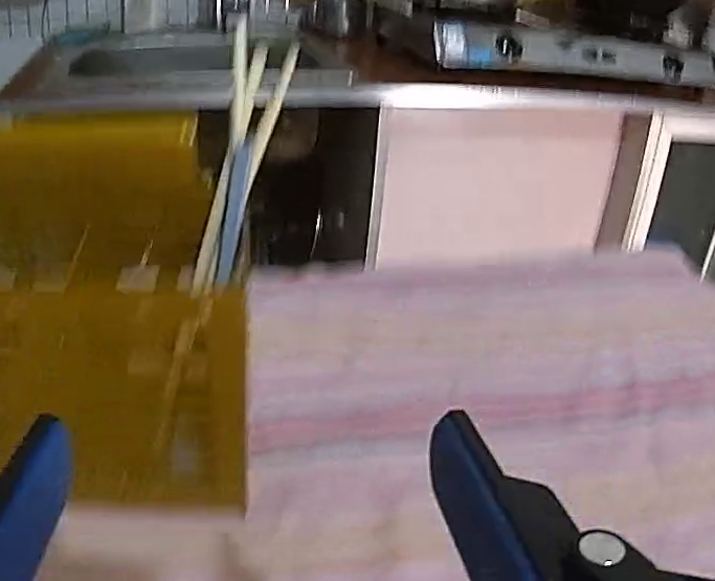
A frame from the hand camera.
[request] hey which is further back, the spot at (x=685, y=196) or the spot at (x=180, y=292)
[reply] The spot at (x=685, y=196).
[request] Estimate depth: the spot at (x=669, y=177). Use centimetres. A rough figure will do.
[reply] Approximately 126 centimetres.
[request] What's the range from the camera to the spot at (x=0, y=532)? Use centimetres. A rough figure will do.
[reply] Approximately 8 centimetres.
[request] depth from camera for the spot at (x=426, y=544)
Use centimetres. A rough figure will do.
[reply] Approximately 29 centimetres.
